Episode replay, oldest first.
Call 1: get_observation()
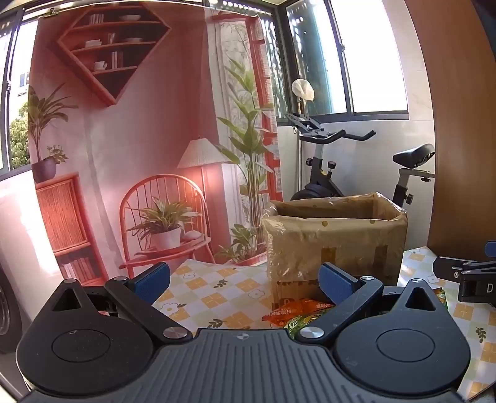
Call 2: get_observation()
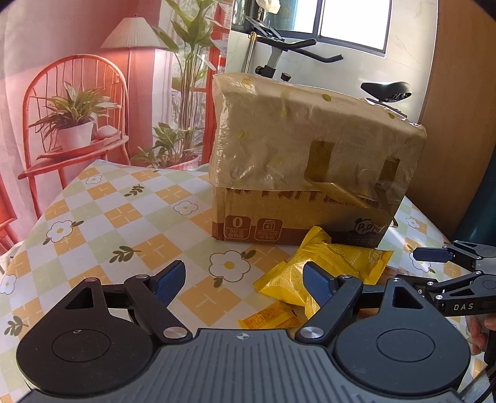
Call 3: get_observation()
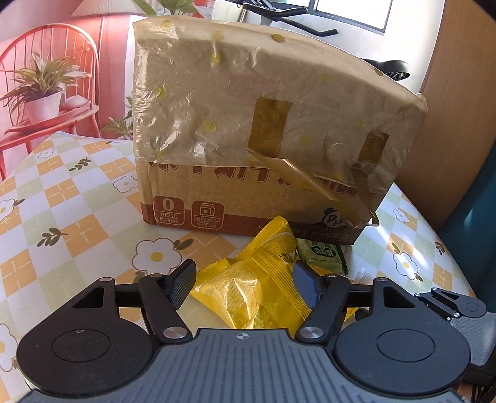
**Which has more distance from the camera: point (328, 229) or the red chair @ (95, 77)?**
the red chair @ (95, 77)

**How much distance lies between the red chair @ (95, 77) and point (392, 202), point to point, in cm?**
95.9 cm

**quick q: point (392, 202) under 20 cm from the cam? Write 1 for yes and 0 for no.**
0

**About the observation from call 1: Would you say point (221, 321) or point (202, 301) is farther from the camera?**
point (202, 301)

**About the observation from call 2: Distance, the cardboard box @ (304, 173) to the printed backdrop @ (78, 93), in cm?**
75.0 cm

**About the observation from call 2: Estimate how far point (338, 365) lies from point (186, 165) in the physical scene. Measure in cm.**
113.8 cm

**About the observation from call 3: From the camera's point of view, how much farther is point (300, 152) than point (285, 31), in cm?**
7.1 cm

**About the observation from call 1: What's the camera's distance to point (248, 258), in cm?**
128.3 cm

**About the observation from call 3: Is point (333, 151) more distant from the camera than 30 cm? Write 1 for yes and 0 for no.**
0

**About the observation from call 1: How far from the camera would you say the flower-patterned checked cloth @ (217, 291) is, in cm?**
61.1 cm

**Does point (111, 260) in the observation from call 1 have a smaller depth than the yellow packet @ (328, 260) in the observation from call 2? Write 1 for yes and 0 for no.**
0

